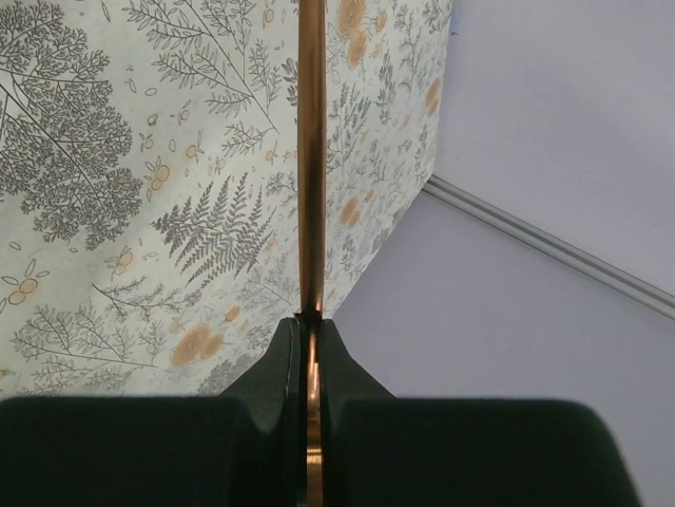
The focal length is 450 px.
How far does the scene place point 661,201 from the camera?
589 millimetres

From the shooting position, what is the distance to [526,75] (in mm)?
553

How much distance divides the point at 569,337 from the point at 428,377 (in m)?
0.246

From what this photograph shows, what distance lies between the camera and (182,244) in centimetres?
32.4

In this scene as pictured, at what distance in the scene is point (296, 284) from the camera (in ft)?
1.841

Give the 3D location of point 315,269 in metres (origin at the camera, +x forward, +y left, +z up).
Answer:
(0.140, 0.007, -0.005)

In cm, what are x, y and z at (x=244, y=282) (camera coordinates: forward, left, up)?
(43.7, 9.1, -2.8)

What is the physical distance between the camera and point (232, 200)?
350mm

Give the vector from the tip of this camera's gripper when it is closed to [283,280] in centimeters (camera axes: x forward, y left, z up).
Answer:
(36.9, 5.4, -1.0)

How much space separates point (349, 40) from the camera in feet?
1.235

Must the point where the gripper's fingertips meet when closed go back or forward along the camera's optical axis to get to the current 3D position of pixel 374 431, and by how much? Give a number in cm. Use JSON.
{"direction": "back", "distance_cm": 11.6}

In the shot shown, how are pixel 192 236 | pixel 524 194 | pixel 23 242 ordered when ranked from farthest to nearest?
1. pixel 524 194
2. pixel 192 236
3. pixel 23 242

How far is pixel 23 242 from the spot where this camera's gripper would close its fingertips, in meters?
0.161

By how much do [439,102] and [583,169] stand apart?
21.6 centimetres

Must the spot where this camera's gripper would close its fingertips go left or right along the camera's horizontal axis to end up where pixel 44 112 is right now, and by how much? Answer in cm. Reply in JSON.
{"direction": "left", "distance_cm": 11.9}

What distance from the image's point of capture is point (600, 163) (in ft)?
1.960

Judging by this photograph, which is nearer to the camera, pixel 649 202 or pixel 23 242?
pixel 23 242

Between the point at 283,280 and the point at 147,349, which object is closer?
the point at 147,349

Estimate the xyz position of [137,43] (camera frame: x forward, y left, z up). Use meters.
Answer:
(0.213, 0.096, 0.100)

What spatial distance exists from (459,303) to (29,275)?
0.714 m

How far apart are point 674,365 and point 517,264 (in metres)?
0.283

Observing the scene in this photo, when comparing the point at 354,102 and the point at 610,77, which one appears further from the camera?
the point at 610,77

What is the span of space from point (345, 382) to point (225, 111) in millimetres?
247

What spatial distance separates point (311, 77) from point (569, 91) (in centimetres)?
51.6

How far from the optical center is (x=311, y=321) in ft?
0.423

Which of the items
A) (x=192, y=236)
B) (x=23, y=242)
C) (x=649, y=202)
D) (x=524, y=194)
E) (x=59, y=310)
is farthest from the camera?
(x=524, y=194)

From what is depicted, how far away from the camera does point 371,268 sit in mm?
865
